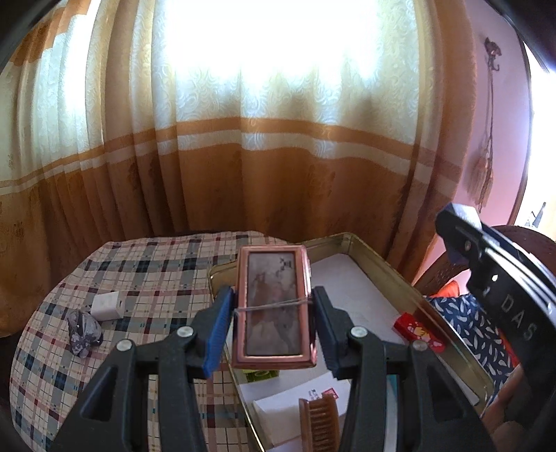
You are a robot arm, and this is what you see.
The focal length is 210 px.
To protect a centred gripper from the white block near [108, 305], on which side should a bumper pad go, right or left? -> left
Which thirds line could the checked cloth near [163, 275] reach without crossing the centre of the frame: right or left? -> left
